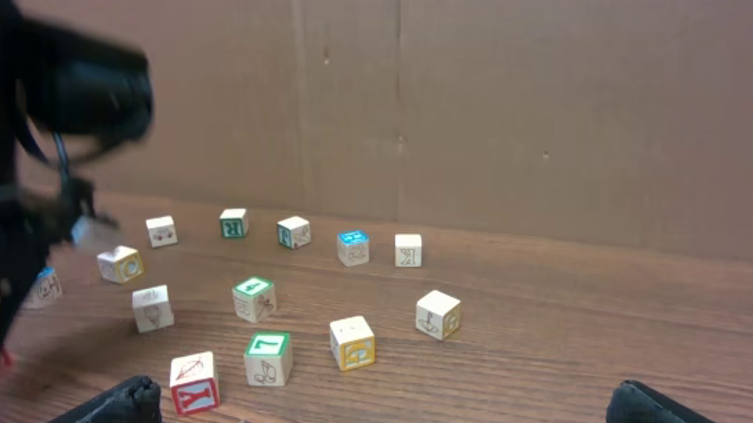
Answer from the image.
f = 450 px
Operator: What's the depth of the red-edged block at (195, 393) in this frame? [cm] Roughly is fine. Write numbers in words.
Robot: Thirty-two centimetres.
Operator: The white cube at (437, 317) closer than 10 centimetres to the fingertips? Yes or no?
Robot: No.
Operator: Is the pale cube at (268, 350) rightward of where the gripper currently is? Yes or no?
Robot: No.
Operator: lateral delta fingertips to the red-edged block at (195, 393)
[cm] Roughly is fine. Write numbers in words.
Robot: Left fourteen centimetres.
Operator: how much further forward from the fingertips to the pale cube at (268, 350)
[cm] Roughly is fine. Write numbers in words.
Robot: Twenty-one centimetres.
